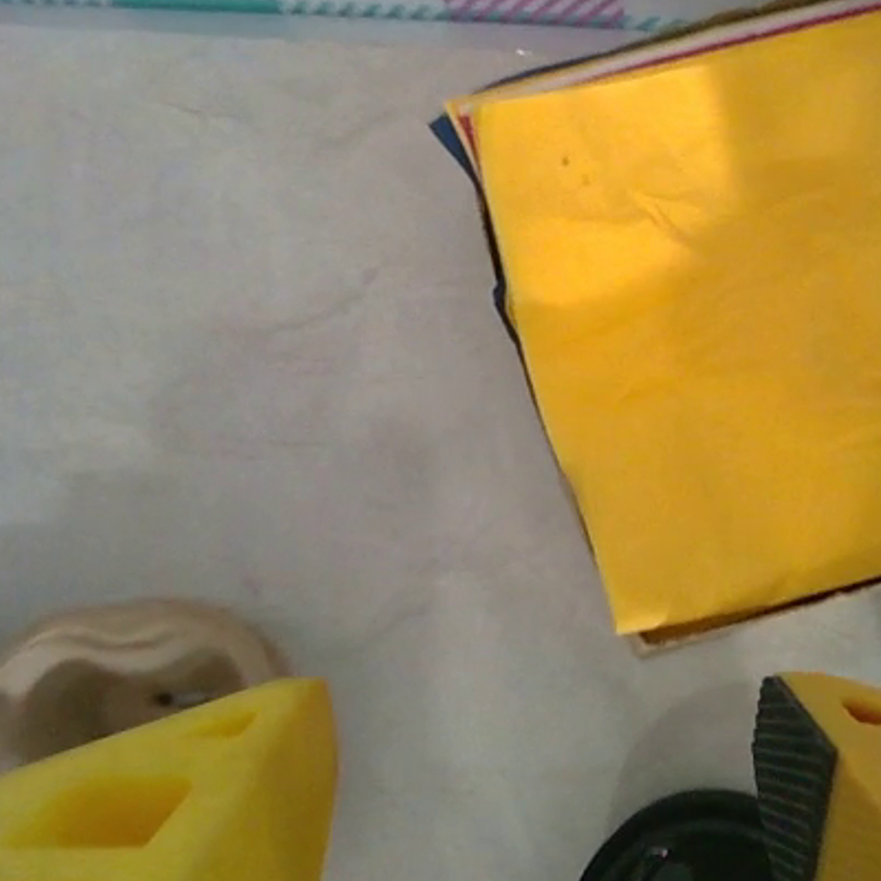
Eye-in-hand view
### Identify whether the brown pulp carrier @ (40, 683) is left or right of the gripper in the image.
left

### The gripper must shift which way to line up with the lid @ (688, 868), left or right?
right

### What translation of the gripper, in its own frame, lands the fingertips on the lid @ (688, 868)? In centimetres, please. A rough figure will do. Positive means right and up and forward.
4, -17, 10

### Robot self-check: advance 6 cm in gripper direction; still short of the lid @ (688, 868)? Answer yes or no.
yes

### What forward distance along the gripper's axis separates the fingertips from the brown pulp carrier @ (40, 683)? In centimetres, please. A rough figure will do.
14

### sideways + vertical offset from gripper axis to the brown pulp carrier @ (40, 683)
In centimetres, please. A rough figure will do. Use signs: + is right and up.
-16, -14

